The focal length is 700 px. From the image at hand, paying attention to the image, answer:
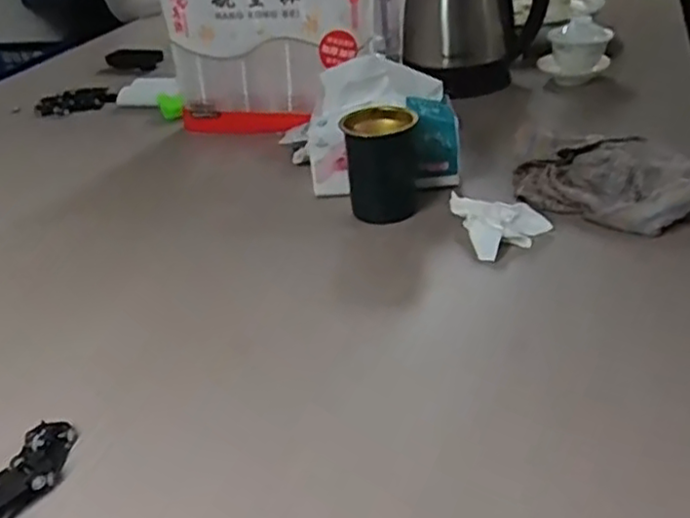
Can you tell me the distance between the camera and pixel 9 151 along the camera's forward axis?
44.07 inches

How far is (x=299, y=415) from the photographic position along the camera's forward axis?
988mm

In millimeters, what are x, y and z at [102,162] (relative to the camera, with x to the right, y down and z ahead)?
(-364, -146, 1056)

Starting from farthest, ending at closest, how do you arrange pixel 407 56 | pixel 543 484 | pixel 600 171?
pixel 407 56
pixel 543 484
pixel 600 171

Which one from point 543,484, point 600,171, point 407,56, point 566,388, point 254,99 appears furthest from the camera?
point 407,56

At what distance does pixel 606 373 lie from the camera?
0.755 metres

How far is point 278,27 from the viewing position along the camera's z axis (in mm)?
892

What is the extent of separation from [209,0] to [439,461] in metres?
0.670

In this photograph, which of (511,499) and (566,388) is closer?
(566,388)

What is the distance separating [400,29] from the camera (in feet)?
3.847

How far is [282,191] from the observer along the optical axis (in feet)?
2.582

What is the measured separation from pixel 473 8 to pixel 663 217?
1.516 feet

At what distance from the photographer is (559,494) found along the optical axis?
2.900 ft

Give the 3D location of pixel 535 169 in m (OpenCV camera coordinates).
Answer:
(0.200, -0.093, 0.736)

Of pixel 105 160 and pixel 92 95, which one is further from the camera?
pixel 92 95

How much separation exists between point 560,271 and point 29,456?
1.535ft

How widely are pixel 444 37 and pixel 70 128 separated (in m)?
0.593

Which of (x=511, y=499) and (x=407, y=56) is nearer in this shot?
(x=511, y=499)

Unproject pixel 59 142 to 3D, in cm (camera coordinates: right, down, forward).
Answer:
(-44.6, -18.2, 109.8)

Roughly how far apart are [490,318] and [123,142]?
0.626 meters

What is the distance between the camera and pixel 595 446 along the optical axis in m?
0.828

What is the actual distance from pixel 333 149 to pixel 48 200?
0.560 meters

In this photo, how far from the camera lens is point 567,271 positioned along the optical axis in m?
0.656
